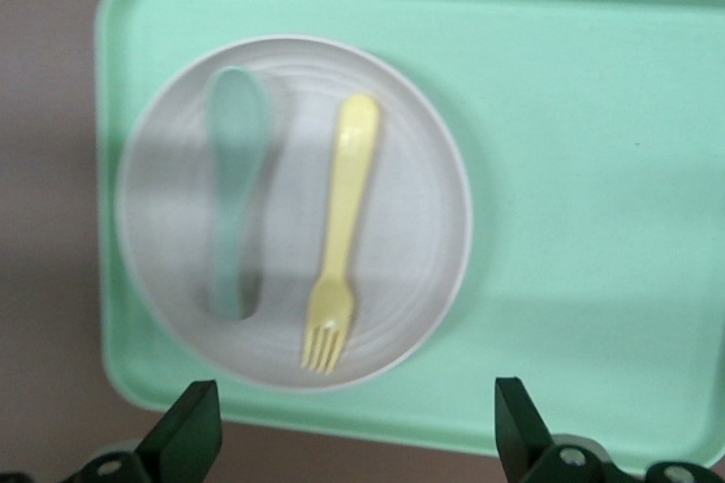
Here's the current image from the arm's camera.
From this photo, how wide is the plate at (411, 241)? 20.2 centimeters.
What is the direct line distance between the tray at (620, 120) and the plate at (411, 241)? 13.1 centimeters.
